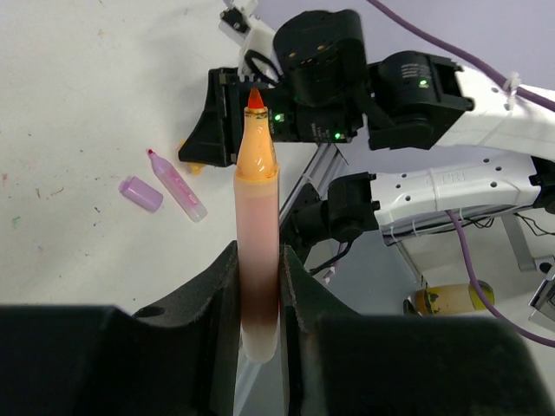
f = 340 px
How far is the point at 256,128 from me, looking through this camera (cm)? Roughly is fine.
10

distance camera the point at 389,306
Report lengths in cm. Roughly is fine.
77

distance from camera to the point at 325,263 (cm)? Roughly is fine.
51

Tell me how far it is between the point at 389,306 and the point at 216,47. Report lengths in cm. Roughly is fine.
64

